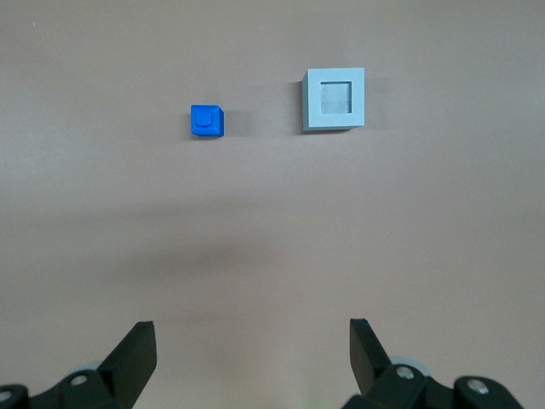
Euclidean distance, fingertips → the small bright-blue plastic block located at x=206, y=119?
Answer: 41.7 cm
